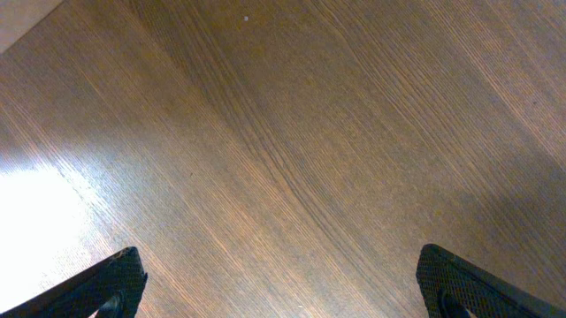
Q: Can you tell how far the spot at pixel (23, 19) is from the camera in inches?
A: 14.0
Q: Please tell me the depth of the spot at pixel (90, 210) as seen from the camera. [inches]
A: 13.9
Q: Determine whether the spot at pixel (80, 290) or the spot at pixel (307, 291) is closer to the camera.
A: spot at pixel (80, 290)
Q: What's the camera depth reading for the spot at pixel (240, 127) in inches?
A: 13.7
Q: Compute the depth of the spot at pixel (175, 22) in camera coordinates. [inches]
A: 13.8
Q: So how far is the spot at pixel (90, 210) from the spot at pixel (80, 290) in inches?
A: 13.7
